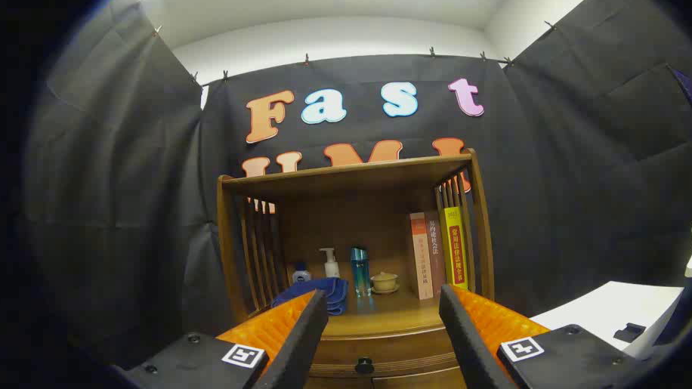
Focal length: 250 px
How far from the camera would you say the tall teal bottle at pixel (359, 271) is, in centimeters? No need to be exact. -> 74 cm
Tell me the distance from the camera to the blue cloth at pixel (335, 292). Give it in centimeters. No need to be exact. -> 60 cm
Determine whether the surface at (415, 323) or the surface at (456, 94) is closer to the camera. -> the surface at (415, 323)
Estimate how far the surface at (519, 32) lies from the small dark knob at pixel (364, 364) in the physical scene. Give it in centimeters. No need to be exact. -> 287 cm
Find the distance between the white pump bottle at pixel (331, 263) and the tall teal bottle at pixel (359, 271). Give it in centimeters. No need to be exact. -> 10 cm
What is the distance between the camera and the white pump bottle at pixel (331, 263), in centimeters? No need to be exact. -> 77 cm
